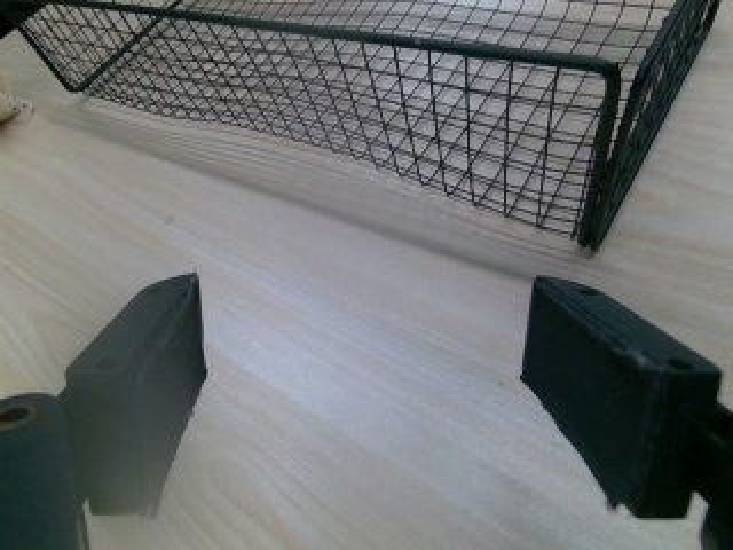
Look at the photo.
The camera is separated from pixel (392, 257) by 21 cm.
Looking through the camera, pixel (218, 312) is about 21 cm away.
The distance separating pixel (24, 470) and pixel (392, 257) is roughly 17 cm.
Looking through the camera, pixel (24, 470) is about 5 cm away.
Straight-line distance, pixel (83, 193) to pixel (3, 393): 13 cm.
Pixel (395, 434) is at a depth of 17 cm.
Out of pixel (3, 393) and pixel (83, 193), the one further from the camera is pixel (83, 193).
